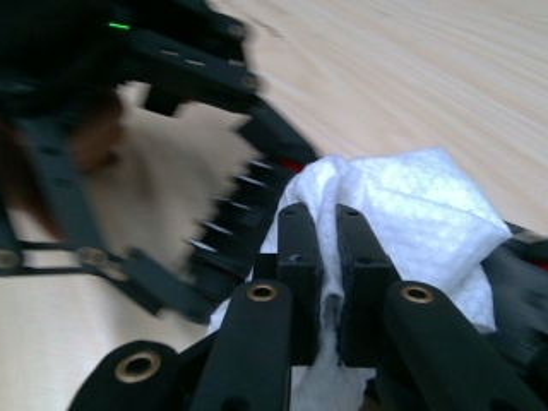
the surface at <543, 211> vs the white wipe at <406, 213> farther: The surface at <543, 211>.
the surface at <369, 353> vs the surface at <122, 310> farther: The surface at <122, 310>.
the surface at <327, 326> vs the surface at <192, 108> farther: The surface at <192, 108>.
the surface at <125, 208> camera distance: 18.5 centimeters.
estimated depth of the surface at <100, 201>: 19.0 centimeters.
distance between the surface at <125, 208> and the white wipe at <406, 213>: 14.1 centimeters.
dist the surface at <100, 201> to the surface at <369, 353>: 16.1 centimeters.
